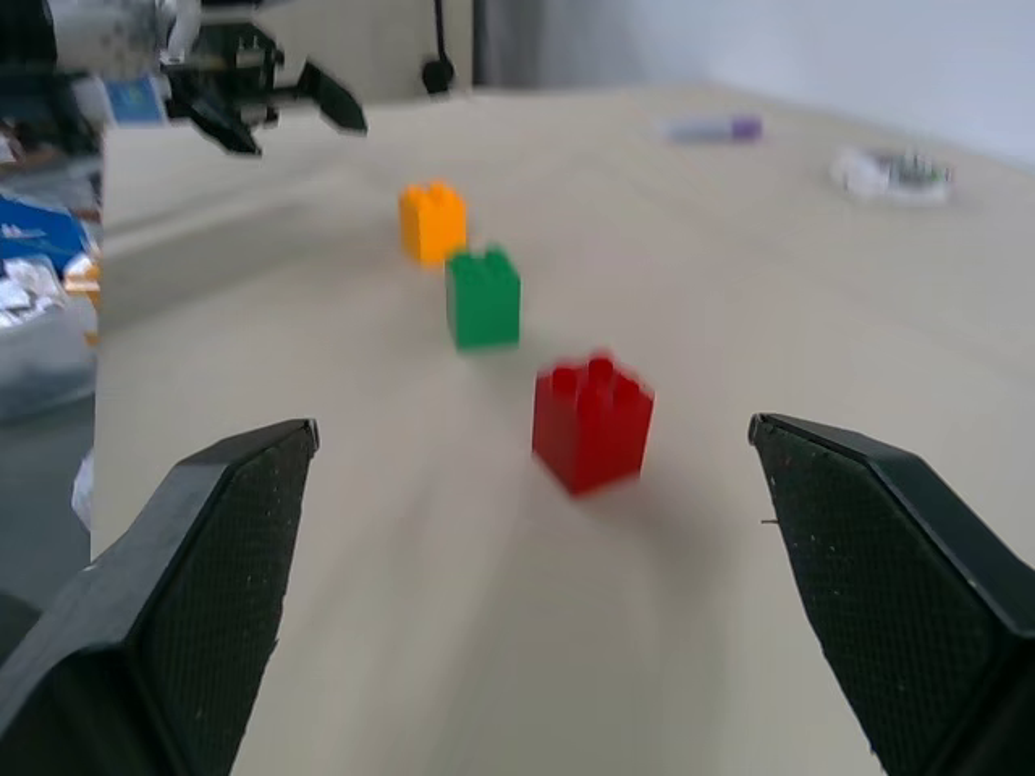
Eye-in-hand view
A curtain drawn across the picture starting from the right side would cover which first, the orange-yellow cube at x=432, y=210 or the red cube at x=591, y=424?
=> The red cube.
Which way do you tap the red cube at x=591, y=424, left or right in this view, to close the gap between it and the orange-yellow cube at x=432, y=210?
=> Left.
Would the orange-yellow cube at x=432, y=210 lead if the orange-yellow cube at x=432, y=210 and the red cube at x=591, y=424 got reeled in toward the camera together?
=> No.
To make the orange-yellow cube at x=432, y=210 as far from the camera as the red cube at x=591, y=424, which way would the orange-yellow cube at x=432, y=210 need to move, away from the camera or toward the camera?
=> Toward the camera.
